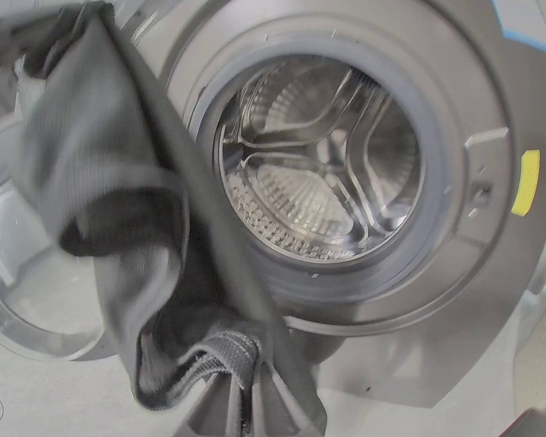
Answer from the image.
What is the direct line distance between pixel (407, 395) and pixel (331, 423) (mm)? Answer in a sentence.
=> The distance from pixel (407, 395) to pixel (331, 423) is 176 millimeters.
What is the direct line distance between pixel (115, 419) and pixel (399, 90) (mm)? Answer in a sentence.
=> The distance from pixel (115, 419) to pixel (399, 90) is 886 millimeters.
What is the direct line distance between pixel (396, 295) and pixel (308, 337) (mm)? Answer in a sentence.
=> The distance from pixel (396, 295) to pixel (308, 337) is 177 millimeters.
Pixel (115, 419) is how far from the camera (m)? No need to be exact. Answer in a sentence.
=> Pixel (115, 419) lies at roughly 0.31 meters from the camera.
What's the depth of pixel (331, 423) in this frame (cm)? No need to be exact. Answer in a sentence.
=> Pixel (331, 423) lies at roughly 32 centimeters from the camera.
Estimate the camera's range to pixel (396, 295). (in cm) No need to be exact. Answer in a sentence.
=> Seen from the camera, pixel (396, 295) lies at a depth of 24 centimeters.
